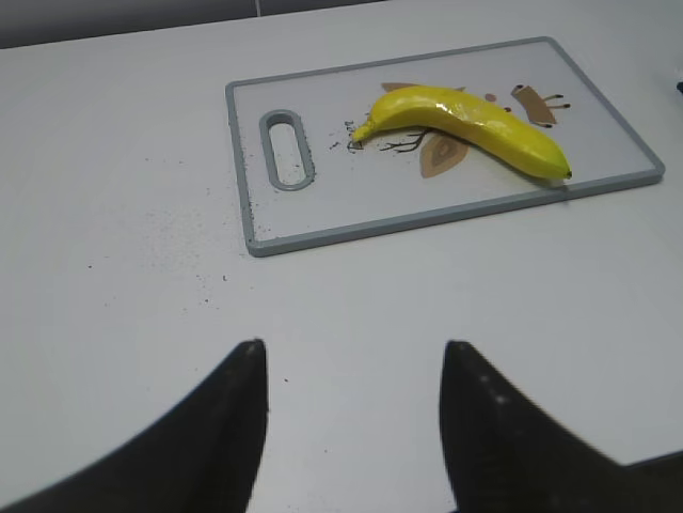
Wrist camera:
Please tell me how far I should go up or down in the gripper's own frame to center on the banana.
up 0.014 metres
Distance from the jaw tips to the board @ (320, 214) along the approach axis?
about 0.297 metres
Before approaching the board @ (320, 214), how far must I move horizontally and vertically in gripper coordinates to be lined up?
left 0.023 metres; down 0.053 metres
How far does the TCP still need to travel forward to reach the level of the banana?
about 0.346 metres
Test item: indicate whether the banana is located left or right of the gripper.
right
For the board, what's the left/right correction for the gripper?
left 0.023 metres
